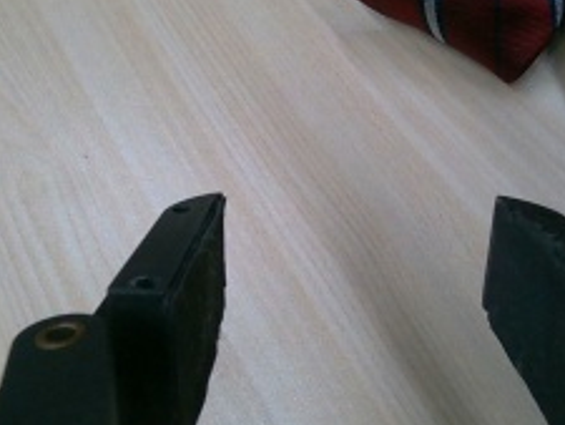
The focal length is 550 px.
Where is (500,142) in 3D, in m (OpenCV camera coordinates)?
(0.066, -0.021, 0.162)

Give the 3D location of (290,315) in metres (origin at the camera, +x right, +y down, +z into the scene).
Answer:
(0.002, 0.031, 0.167)

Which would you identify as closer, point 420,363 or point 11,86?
point 420,363

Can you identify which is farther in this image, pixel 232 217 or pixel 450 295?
pixel 232 217

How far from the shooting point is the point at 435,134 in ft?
0.550

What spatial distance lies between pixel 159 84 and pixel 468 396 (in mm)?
142

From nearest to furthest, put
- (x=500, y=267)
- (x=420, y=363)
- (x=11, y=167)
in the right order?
1. (x=500, y=267)
2. (x=420, y=363)
3. (x=11, y=167)

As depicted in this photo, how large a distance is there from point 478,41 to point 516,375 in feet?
0.313

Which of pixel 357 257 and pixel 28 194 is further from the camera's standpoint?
pixel 28 194

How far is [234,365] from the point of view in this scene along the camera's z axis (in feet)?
0.550

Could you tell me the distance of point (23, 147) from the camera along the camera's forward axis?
0.664 feet

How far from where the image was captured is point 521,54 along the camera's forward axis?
153 mm

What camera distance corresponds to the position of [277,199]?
0.176 meters

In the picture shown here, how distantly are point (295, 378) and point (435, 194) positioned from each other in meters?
0.069

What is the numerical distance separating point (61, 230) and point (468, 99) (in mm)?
142

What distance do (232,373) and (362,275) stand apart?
49 millimetres

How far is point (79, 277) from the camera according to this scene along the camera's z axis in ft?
0.610

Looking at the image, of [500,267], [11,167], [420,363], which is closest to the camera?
[500,267]

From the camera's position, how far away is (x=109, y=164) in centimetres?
19.2

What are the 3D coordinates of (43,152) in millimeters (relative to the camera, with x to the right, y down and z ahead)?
(-86, -22, 200)

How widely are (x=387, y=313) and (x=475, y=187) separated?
0.150ft

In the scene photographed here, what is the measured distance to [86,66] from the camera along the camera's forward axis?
204 millimetres

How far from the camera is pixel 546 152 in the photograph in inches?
6.25
